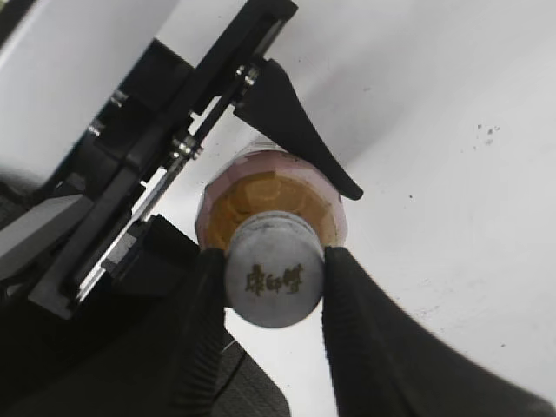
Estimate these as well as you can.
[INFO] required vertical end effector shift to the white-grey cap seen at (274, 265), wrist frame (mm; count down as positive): -4
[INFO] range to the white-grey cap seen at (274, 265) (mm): 122
